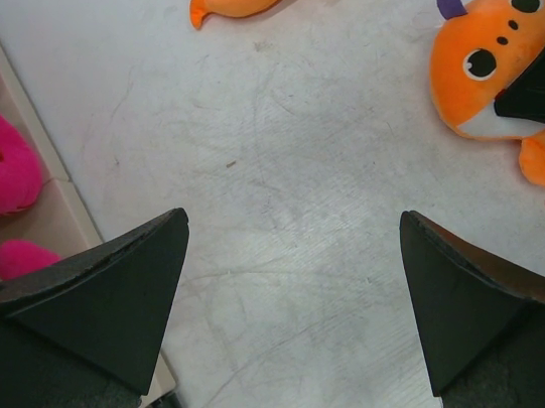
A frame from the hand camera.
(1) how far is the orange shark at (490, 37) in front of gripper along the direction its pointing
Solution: 7.9 in
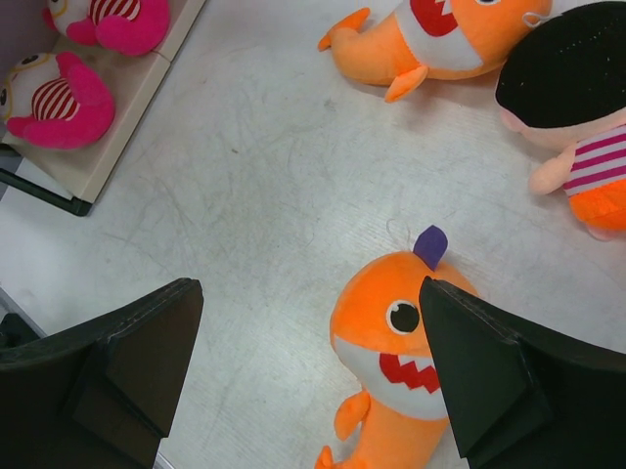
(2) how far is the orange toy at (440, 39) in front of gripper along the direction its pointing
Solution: 9.9 in
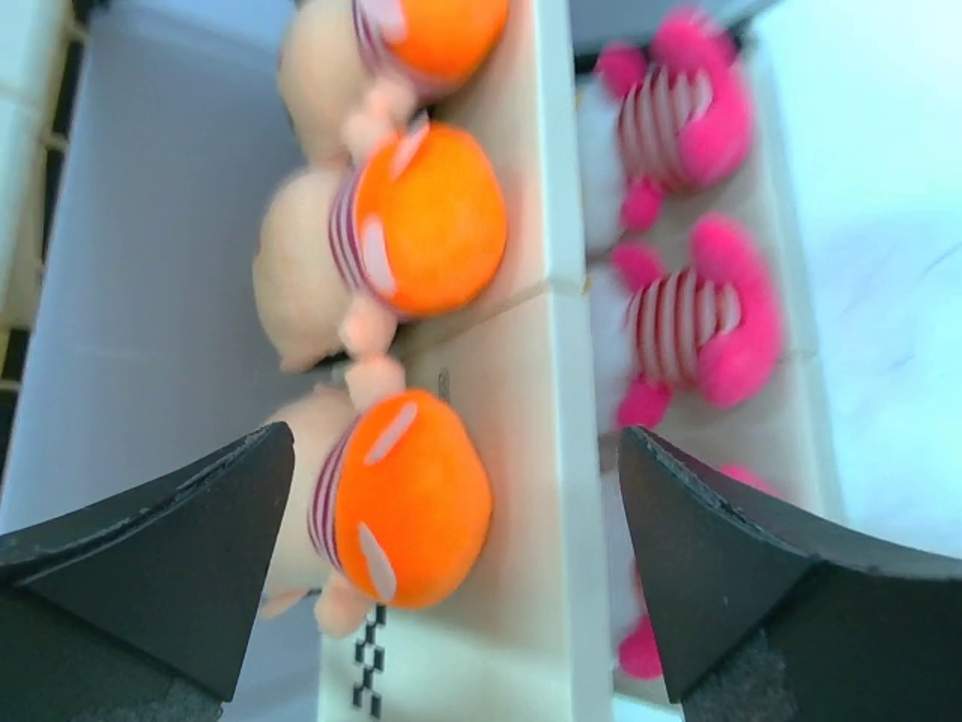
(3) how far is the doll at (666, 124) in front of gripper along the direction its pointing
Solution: 12.2 in
